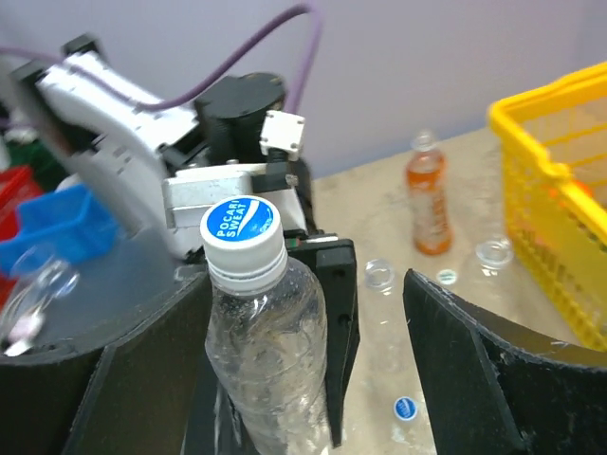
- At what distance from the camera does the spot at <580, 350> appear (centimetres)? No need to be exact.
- The depth is 7 centimetres.
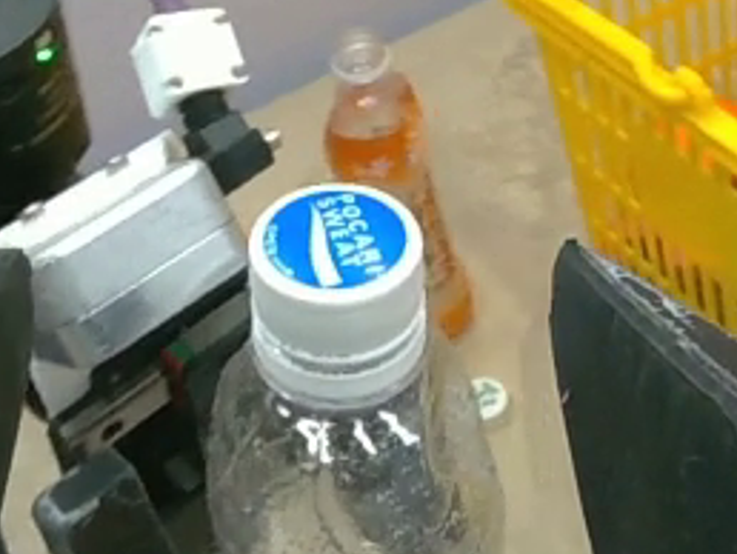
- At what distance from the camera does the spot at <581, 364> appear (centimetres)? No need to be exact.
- The depth is 13 centimetres.
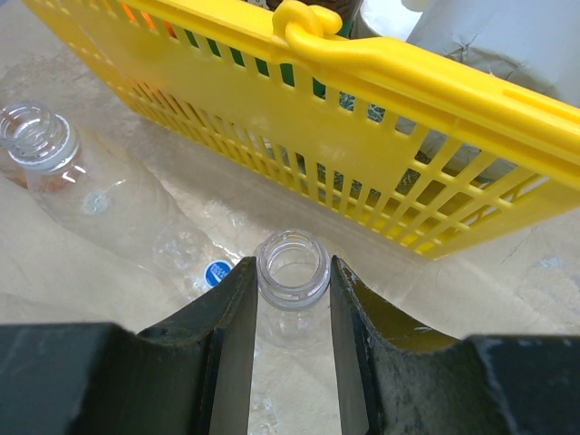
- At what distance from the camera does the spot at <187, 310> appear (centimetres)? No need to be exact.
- The depth is 9 centimetres.
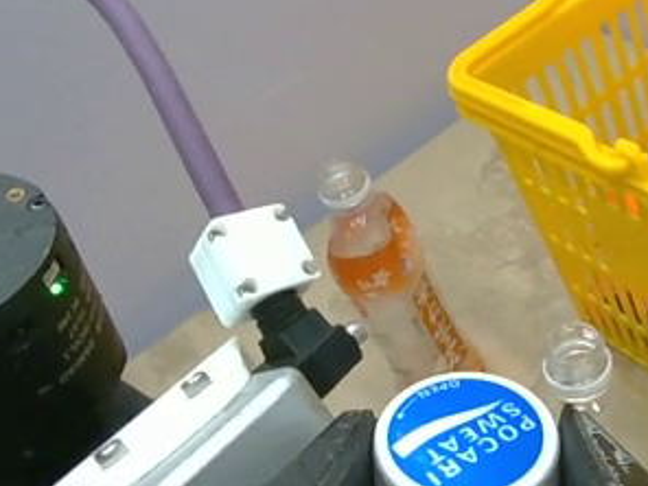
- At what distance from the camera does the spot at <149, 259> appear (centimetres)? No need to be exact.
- The depth is 81 centimetres.
